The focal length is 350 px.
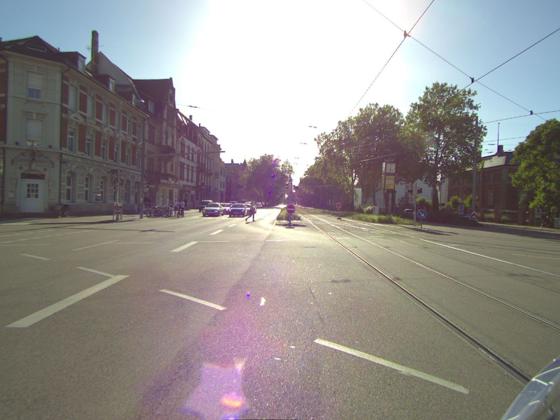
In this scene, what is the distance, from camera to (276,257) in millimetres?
9127

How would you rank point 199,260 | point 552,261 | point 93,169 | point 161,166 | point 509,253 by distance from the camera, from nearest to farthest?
point 199,260, point 552,261, point 509,253, point 93,169, point 161,166

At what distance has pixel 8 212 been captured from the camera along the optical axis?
77.5ft

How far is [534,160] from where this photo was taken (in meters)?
42.3

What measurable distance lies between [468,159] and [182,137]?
1631 inches

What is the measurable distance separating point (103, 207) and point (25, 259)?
26.5 meters

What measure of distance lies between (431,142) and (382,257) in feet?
128

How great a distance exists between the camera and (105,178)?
32.7 m

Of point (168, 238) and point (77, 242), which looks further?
point (168, 238)

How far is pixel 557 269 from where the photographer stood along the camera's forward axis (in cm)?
916

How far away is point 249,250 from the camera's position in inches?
411

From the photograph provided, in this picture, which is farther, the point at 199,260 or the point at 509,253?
the point at 509,253

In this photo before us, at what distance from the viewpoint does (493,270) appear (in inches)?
337

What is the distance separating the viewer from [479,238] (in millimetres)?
17693

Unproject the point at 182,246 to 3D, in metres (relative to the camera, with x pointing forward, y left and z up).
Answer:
(10.82, 3.06, -1.10)

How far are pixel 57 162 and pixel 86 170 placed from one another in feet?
12.4

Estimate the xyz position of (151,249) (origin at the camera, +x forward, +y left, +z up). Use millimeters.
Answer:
(10044, 3785, -1100)

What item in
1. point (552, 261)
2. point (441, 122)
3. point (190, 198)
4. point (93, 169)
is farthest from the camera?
point (190, 198)

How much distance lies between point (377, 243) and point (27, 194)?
2484cm

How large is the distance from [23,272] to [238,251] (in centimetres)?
513

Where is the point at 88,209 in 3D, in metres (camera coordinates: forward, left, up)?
(29.54, 16.69, 0.01)

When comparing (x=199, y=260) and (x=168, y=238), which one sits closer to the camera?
(x=199, y=260)

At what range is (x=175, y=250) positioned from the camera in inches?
383
